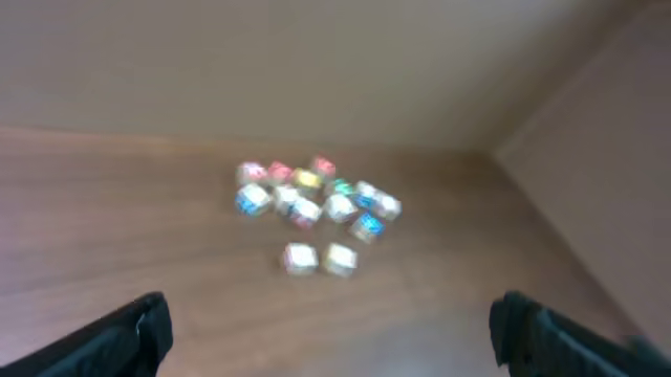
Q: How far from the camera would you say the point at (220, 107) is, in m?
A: Depth: 0.560 meters.
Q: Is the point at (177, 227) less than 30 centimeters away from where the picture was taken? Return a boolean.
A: False
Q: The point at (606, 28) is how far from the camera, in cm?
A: Approximately 78.8 centimeters.
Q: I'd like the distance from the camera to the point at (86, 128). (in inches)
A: Looks like 19.6 inches.
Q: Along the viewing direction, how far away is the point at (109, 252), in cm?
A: About 40.1 centimeters.
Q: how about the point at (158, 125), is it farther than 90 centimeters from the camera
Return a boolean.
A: False
